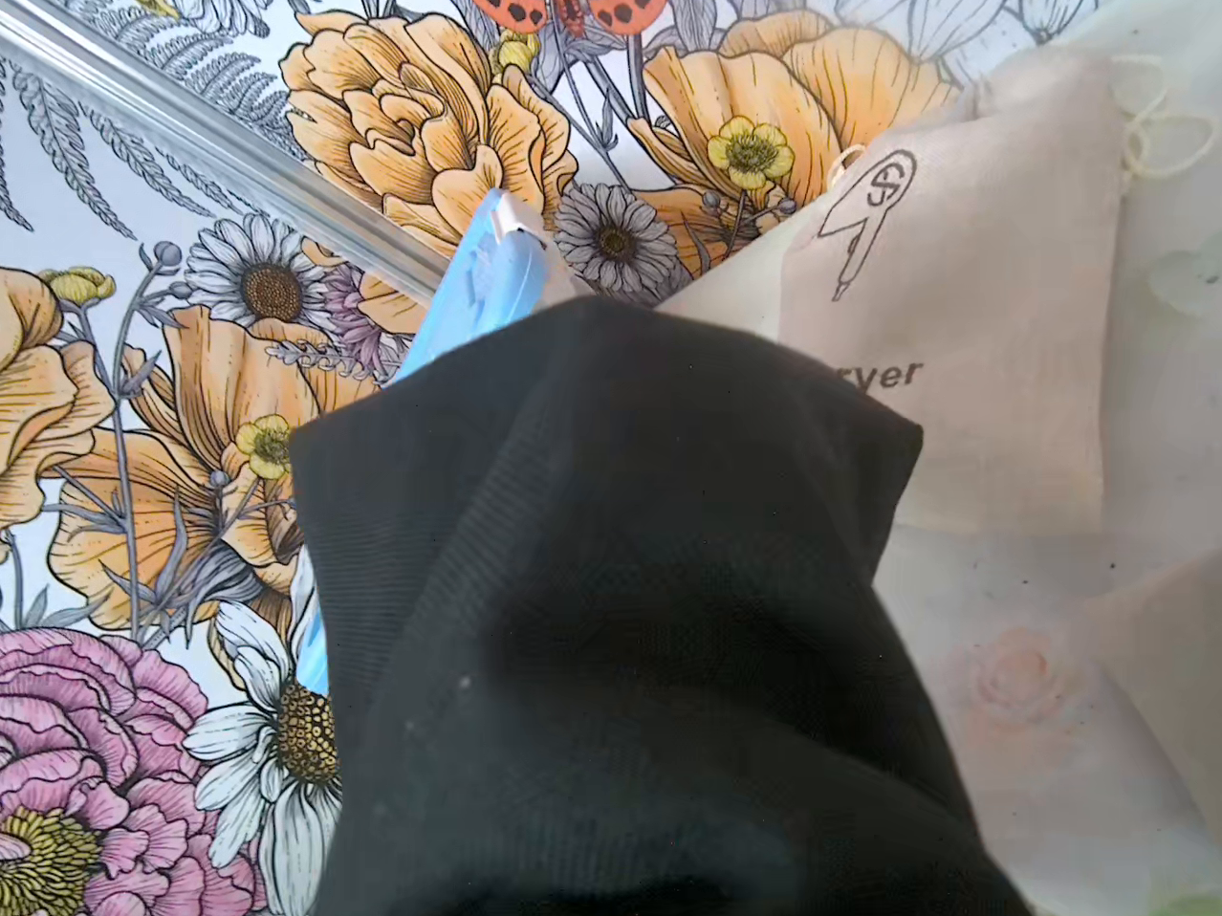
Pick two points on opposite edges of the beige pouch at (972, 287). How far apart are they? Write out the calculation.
Physical span ≈ 13.6 cm
Edge pixels: (781, 275), (1107, 296)
Span in the image = √((1107 − 781)² + (296 − 275)²) = 327 px
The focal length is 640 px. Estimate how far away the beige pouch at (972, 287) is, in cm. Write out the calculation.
Depth = focal length × physical span ÷ span in the image = 640 × 13.6 ÷ 327 = 26.6 cm
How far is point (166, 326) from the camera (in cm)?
56.3
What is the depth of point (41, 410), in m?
0.510
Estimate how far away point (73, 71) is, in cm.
53.0
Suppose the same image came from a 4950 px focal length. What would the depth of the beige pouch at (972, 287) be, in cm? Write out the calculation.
Depth = focal length × physical span ÷ span in the image = 4950 × 13.6 ÷ 327 = 205.9 cm
